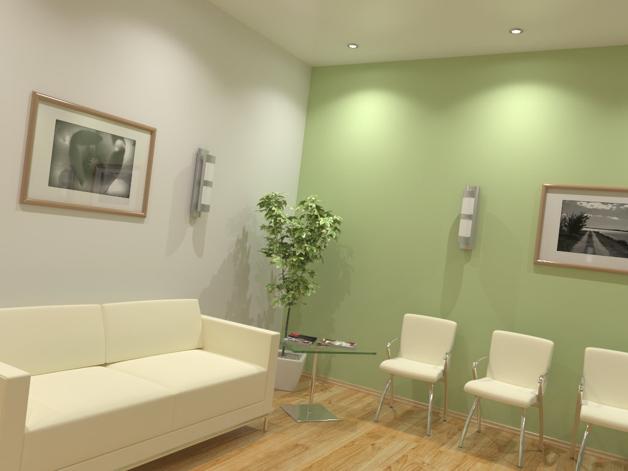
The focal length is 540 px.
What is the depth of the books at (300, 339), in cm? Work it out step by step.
Edges: (285, 336), (316, 340)
Physical size ≈ 26.0 cm
Apparent size = √((316 - 285)² + (340 - 336)²) = 31 px
Distance from the camera = focal length × physical size / apparent size = 540 × 26.0 / 31 = 452.9 cm
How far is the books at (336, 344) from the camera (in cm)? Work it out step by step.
Edges: (316, 341), (356, 345)
Physical size ≈ 33.7 cm
Apparent size = √((356 - 316)² + (345 - 341)²) = 40 px
Distance from the camera = focal length × physical size / apparent size = 540 × 33.7 / 40 = 454.9 cm
